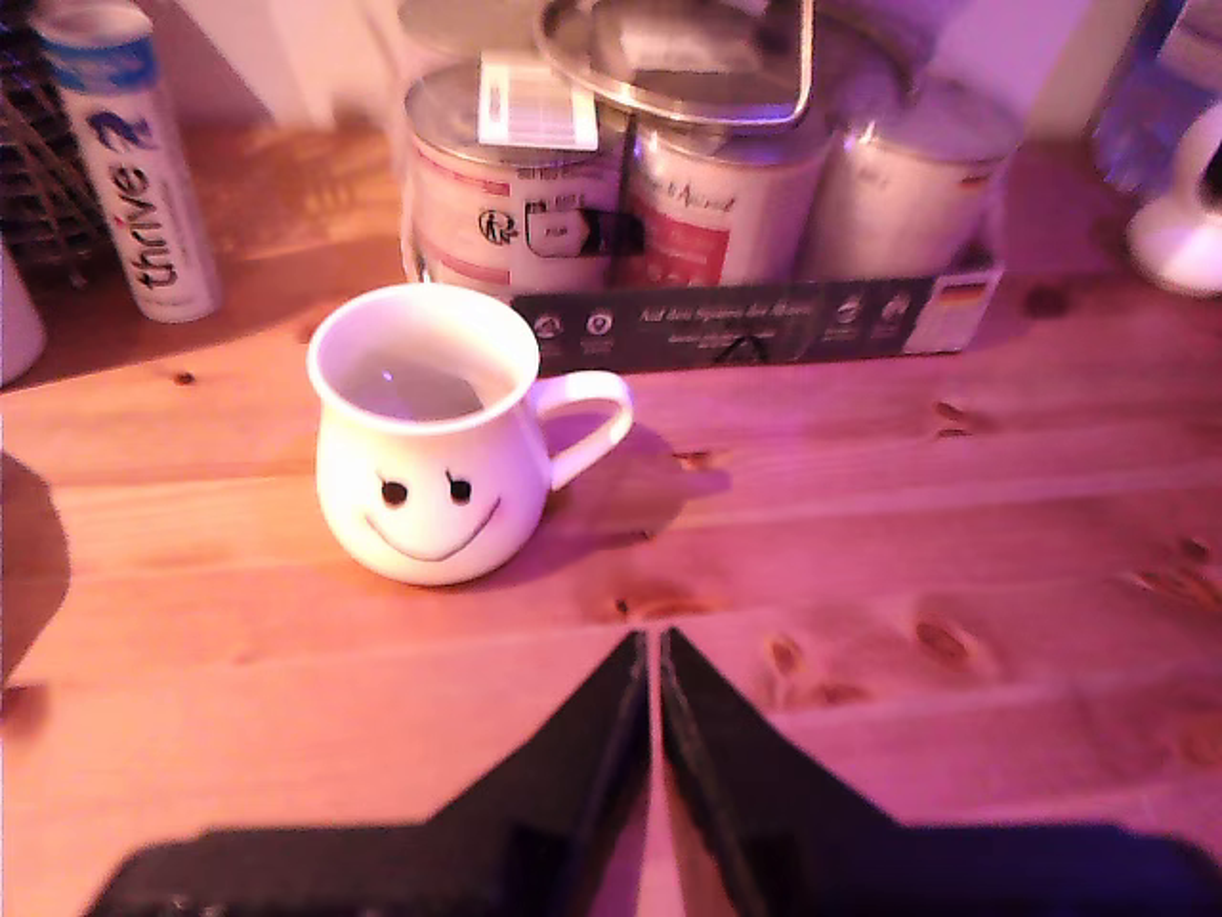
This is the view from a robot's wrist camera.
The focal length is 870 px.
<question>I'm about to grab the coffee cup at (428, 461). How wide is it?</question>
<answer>roughly 4.4 in</answer>
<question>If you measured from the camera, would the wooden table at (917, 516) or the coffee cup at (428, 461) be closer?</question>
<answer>the coffee cup</answer>
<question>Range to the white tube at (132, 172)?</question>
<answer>roughly 15.1 in</answer>
